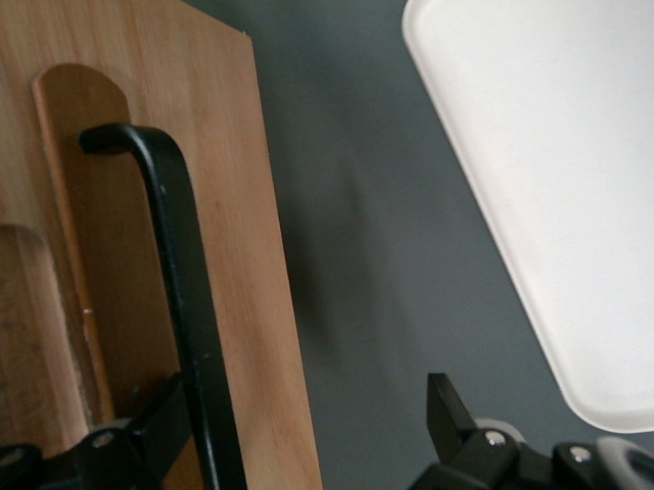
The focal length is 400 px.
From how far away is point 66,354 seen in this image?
0.395 feet

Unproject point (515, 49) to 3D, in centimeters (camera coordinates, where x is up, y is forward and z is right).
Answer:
(14.7, 29.3, 13.8)

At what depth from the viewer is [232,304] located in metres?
0.182

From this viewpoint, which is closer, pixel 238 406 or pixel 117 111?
pixel 117 111

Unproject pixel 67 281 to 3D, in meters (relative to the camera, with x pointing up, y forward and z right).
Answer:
(-0.011, 0.120, -0.081)

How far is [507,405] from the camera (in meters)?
0.346

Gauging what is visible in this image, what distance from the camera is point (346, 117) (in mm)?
362

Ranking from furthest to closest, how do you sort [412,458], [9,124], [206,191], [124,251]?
[412,458] > [206,191] > [124,251] > [9,124]

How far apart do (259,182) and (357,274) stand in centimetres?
20.0

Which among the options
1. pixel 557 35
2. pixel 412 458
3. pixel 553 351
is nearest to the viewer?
pixel 557 35

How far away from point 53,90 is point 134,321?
3.03 inches

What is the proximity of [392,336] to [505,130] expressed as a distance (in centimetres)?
20.9

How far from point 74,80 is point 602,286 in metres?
0.346

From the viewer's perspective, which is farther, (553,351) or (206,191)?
(553,351)

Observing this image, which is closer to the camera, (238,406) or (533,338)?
(238,406)

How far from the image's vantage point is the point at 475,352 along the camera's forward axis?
0.350m

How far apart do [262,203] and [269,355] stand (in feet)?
0.259

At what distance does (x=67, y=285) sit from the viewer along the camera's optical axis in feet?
0.394

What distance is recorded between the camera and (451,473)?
0.075 m

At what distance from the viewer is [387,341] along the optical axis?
386 millimetres

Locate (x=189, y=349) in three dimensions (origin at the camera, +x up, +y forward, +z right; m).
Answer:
(-0.030, 0.112, -0.040)

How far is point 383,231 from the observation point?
367 mm

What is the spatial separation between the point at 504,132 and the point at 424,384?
23.8 cm
